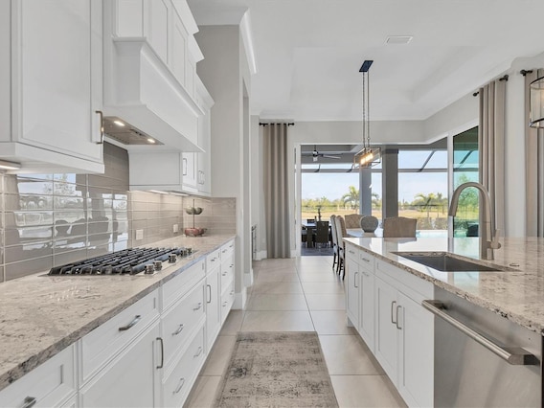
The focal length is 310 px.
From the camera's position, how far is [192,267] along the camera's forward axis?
6.28 ft

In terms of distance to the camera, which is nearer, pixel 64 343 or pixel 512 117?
pixel 64 343

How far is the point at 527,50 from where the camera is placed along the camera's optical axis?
408 cm

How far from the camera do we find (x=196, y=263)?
6.62ft

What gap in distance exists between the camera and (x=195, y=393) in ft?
6.60

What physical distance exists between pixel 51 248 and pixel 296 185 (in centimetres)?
611

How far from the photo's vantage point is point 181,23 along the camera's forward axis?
2.17 metres

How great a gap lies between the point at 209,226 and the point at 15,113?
105 inches

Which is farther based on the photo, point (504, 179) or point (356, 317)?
point (504, 179)

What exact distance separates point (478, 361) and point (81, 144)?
5.72ft

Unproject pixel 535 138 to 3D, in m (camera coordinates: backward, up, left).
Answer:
(-4.15, 0.89, -3.57)

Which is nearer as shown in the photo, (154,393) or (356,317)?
(154,393)

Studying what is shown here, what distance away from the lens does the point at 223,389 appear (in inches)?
80.5

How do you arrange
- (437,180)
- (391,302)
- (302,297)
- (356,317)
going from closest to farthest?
(391,302), (356,317), (302,297), (437,180)

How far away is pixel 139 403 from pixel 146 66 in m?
1.46

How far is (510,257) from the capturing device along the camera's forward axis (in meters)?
1.81

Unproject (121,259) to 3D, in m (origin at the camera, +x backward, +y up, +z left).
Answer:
(-1.78, -0.32, 0.86)

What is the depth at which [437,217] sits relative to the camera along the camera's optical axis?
822 centimetres

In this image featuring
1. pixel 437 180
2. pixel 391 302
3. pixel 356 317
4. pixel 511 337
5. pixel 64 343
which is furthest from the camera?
pixel 437 180

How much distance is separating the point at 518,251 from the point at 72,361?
249cm

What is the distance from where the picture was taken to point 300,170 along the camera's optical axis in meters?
7.53

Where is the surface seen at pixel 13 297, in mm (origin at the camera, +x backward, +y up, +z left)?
(-1110, -333, 920)

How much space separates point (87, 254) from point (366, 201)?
8698 millimetres
